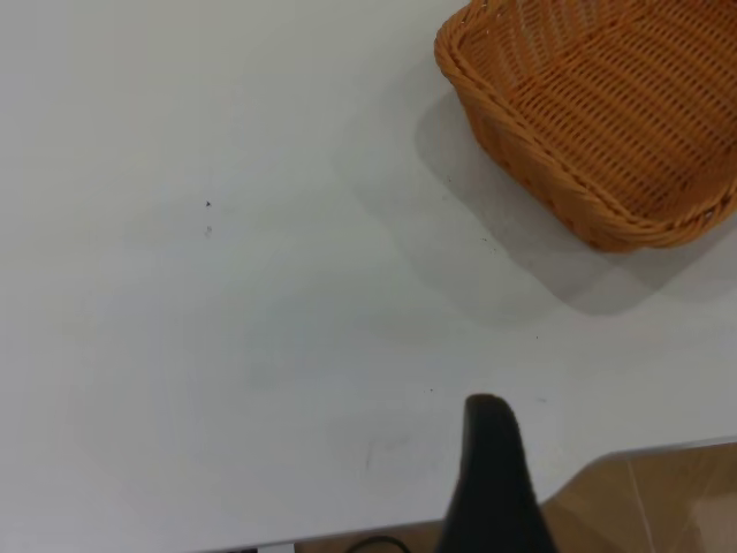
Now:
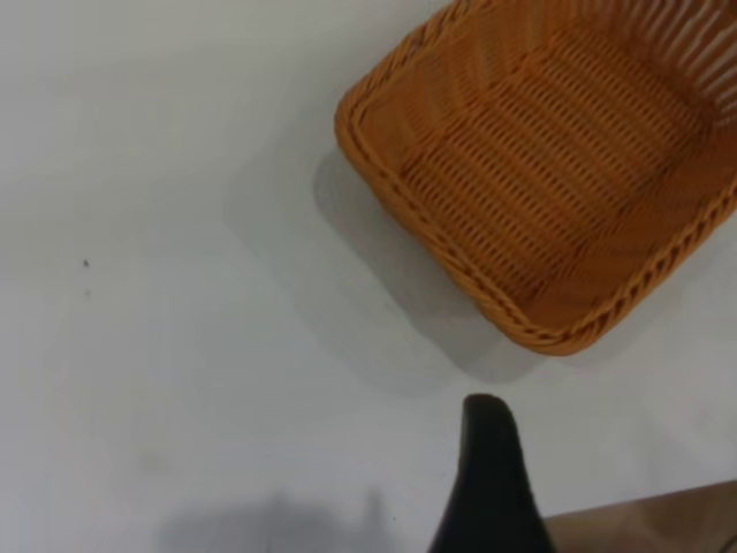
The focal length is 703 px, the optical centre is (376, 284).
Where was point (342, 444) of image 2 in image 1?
[440, 363]
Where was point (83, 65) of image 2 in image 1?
[212, 38]
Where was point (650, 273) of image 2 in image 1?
out of view
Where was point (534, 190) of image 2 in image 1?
[636, 130]
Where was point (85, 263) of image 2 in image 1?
[209, 203]
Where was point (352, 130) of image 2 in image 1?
[451, 51]
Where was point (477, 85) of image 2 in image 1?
[574, 36]
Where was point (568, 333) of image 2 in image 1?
[672, 225]
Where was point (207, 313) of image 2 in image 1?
[313, 243]
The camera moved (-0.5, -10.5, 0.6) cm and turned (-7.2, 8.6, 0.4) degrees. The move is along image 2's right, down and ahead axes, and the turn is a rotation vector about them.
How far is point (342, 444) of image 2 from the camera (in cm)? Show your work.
Same point in image 1: (440, 363)
Lens distortion: small
Corrected for the turn = (440, 363) rotated by (7.2, -8.6, -0.4) degrees = (334, 274)
Shift in y = 274 - 444 = -170 px
Pixels from centre = 274 - 284 = -10 px
Depth = (focal length × move down - pixels from centre × move ahead) / shift = (703 × (-10.5) - (-10) × 0.6) / (-170) = (-7381.5 - (-6)) / (-170) = -7375.5 / (-170) = 43.4 cm
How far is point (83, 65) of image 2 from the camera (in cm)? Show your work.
Same point in image 1: (212, 38)
Lens distortion: small
Corrected for the turn = (212, 38) rotated by (7.2, -8.6, -0.4) degrees = (80, -80)
Shift in y = -80 - 65 = -145 px
Pixels from centre = -80 - 284 = -364 px
Depth = (focal length × move down - pixels from centre × move ahead) / shift = (703 × (-10.5) - (-364) × 0.6) / (-145) = (-7381.5 - (-218.4)) / (-145) = -7163.1 / (-145) = 49.4 cm
